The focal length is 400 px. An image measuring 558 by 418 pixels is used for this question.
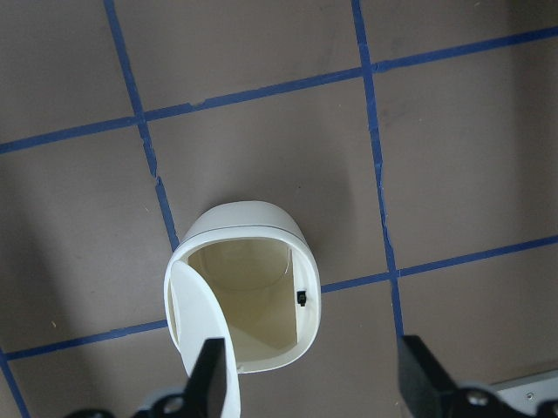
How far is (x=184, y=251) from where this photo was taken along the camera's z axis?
325mm

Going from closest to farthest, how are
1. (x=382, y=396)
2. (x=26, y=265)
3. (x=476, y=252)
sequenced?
1. (x=26, y=265)
2. (x=476, y=252)
3. (x=382, y=396)

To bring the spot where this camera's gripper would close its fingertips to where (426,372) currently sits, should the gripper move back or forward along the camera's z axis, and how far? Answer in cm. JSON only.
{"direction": "back", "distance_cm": 3.6}

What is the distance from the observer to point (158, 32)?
40.1 centimetres

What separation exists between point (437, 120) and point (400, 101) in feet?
0.156

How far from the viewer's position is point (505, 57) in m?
0.431

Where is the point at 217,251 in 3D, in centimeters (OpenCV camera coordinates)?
(-7.6, 5.1, 46.0)

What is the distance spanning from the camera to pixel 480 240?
48.4 cm

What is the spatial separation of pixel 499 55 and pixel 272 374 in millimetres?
457

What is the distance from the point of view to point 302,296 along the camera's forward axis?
1.123 feet

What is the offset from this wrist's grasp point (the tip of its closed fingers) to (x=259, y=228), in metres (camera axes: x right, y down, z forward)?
(-0.031, -0.042, 0.171)

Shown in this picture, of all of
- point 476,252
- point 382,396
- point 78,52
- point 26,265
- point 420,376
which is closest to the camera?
point 420,376

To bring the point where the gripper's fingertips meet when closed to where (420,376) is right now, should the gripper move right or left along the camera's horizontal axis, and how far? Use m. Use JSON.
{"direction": "right", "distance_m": 0.032}

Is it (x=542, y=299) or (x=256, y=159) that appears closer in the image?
(x=256, y=159)

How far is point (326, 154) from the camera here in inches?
17.53

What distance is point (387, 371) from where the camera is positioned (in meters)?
0.522

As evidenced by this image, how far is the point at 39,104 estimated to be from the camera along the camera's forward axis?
410mm

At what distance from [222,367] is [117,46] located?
36.6 cm

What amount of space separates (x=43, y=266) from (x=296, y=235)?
30.2cm

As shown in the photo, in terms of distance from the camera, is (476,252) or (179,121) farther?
(476,252)

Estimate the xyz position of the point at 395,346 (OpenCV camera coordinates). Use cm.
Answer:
(14.2, 17.8, 51.3)

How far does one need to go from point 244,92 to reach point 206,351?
12.97 inches

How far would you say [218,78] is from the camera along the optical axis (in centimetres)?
41.7

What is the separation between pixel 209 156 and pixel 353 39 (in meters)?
0.194

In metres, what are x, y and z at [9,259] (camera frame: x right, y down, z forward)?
(-0.309, 0.059, 0.450)

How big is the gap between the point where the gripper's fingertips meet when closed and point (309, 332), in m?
0.194

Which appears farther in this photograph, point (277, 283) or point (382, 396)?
point (382, 396)
